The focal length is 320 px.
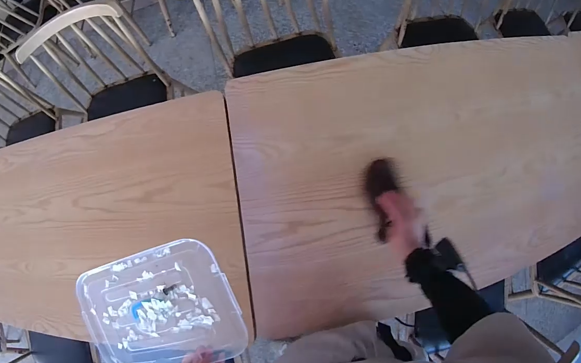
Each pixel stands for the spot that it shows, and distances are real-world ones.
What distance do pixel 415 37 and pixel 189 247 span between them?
1534 millimetres

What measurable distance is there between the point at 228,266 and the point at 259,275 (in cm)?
6.9

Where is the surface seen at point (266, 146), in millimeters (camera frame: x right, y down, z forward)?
(-54, -79, 711)

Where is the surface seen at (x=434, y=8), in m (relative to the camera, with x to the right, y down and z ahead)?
(0.621, -0.664, 1.073)

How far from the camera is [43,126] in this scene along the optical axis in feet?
3.725

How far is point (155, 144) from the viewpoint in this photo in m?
0.728

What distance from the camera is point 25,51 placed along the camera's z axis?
717 mm

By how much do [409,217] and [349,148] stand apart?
20.0cm

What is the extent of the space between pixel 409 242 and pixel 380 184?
5.45 inches

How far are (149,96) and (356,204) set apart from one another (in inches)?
34.76

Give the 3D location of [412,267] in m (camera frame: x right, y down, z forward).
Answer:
(0.242, 0.167, 0.577)

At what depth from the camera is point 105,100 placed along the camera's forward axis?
1113 mm

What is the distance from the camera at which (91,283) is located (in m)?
0.577

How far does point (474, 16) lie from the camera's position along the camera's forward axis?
3.624 ft

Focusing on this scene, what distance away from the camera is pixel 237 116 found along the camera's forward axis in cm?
71.9

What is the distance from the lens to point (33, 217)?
2.318 ft

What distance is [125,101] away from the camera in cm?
110.4
